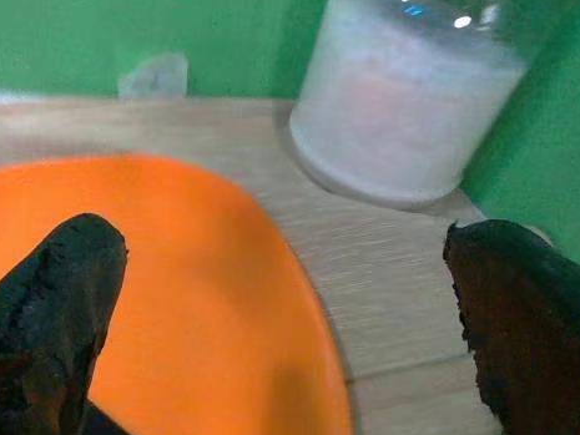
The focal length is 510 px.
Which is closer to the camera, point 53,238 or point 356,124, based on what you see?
point 53,238

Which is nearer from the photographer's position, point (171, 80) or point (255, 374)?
point (255, 374)

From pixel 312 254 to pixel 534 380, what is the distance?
0.629 feet

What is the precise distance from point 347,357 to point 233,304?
0.055 meters

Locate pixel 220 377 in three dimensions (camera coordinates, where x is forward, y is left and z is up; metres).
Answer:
(0.197, 0.028, -0.062)

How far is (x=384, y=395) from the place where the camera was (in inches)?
8.59

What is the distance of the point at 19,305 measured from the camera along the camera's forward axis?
0.063 m

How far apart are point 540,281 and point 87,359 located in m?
0.068

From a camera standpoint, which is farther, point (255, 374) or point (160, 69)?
point (160, 69)

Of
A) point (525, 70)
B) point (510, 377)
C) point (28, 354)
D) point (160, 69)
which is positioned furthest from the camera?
point (160, 69)

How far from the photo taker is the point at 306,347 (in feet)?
0.706

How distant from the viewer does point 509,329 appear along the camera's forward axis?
3.18 inches

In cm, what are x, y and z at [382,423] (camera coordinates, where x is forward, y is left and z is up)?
(20.9, -3.7, -8.3)

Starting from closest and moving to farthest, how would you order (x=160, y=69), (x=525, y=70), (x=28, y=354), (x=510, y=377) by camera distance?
(x=28, y=354) → (x=510, y=377) → (x=525, y=70) → (x=160, y=69)

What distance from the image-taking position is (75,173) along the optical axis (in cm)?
25.5

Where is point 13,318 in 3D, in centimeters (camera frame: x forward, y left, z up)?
(6.2, 3.5, -1.3)

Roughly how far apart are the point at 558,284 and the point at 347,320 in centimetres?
17.2

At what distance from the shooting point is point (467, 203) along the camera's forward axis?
0.332 m

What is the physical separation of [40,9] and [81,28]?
0.96 inches

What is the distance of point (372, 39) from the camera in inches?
9.96

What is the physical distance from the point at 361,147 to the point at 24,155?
18.6cm

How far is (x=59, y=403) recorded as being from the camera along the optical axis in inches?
2.64

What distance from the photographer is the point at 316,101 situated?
29.4 centimetres
